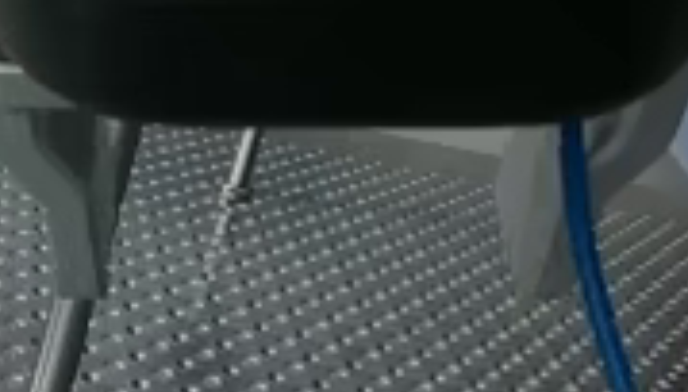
lens-to-spot at (x=5, y=294) distance (cm): 47.8
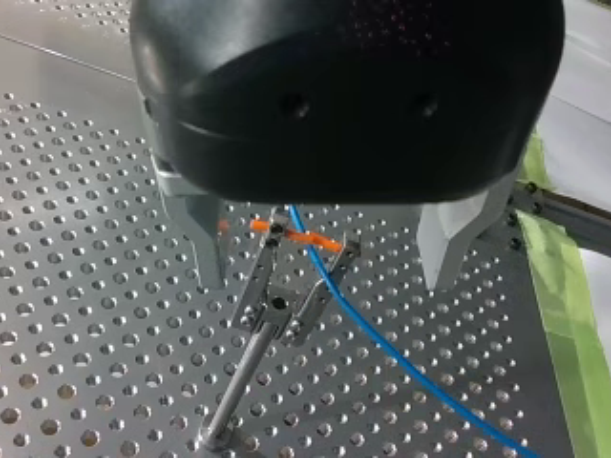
lens-to-spot at (x=273, y=228) distance (cm): 19.4
